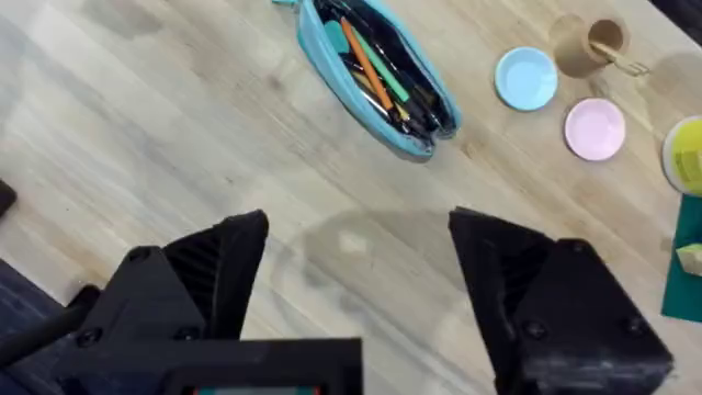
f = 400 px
Query: The pink dish at pixel x=596, y=125 less wide than 50 millimetres?
A: Yes
B: No
Result: B
Query: The light-blue dish at pixel x=524, y=71 less wide than 200 millimetres?
A: No
B: Yes
Result: B
Query: Range to the light-blue dish at pixel x=524, y=71?
A: 506 millimetres
B: 940 millimetres
C: 272 millimetres
D: 1747 millimetres
Result: A
Query: Could you work out the distance between the pink dish at pixel x=596, y=125 and the bag at pixel x=420, y=119?
A: 235 millimetres
B: 445 millimetres
Result: A
